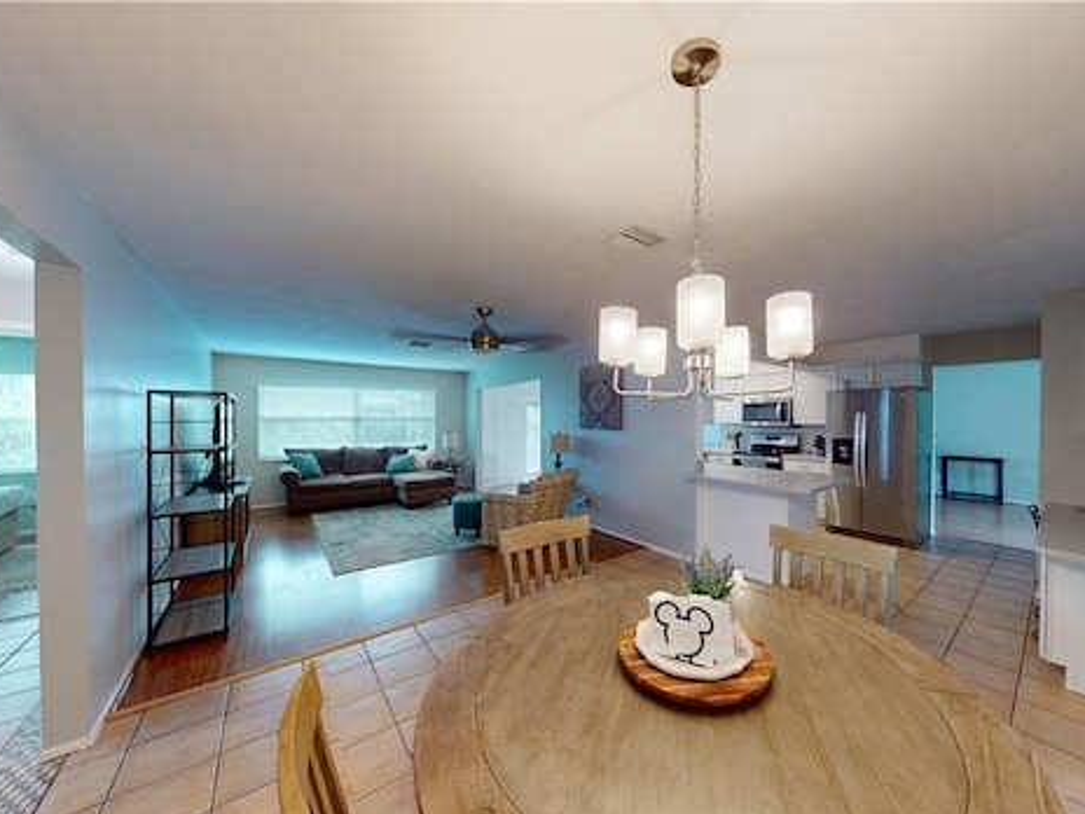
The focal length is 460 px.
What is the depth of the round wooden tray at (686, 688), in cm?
107.9
